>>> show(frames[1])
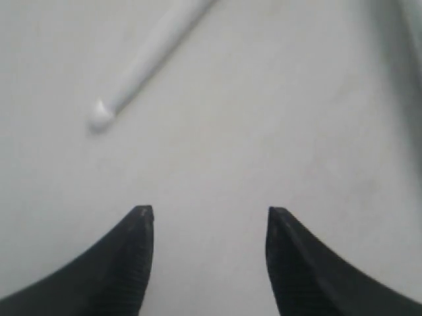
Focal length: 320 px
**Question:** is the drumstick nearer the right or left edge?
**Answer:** Left.

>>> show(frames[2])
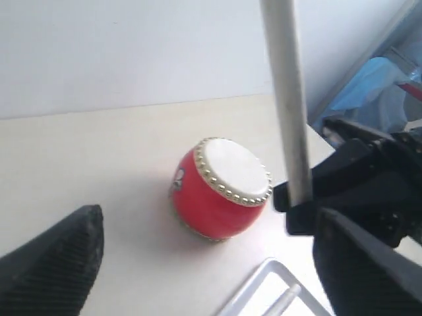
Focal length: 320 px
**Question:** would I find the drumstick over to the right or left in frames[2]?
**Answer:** Right.

